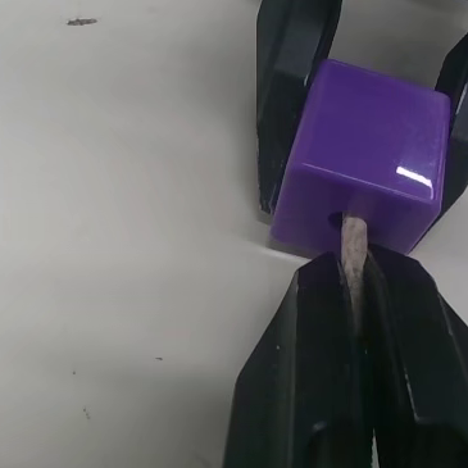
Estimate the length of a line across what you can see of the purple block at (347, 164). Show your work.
Physical span ≈ 2.8 cm
Edges: (292, 148), (443, 193)
Apparent span = sqrt((443 - 292)^2 + (193 - 148)^2) = 158 px
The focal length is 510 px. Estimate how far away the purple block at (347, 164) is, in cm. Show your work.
Distance from the camera = focal length * physical span / apparent span = 510 * 2.8 / 158 = 9.0 cm
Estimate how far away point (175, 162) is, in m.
0.11
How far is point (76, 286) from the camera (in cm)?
9.8
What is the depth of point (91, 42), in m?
0.13
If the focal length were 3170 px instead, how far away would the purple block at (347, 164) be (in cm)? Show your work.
Distance from the camera = focal length * physical span / apparent span = 3170 * 2.8 / 158 = 56.2 cm
